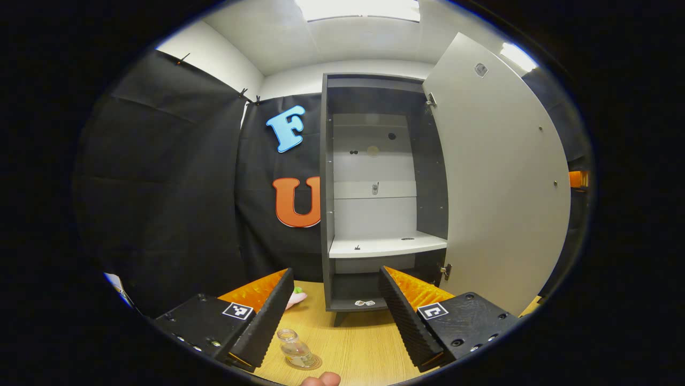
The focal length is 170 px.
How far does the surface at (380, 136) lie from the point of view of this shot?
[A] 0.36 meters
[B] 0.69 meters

B

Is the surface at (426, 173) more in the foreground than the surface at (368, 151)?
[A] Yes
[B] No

A

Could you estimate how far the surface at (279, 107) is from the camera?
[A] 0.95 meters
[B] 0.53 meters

A

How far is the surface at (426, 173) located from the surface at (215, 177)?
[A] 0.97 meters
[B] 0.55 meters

A

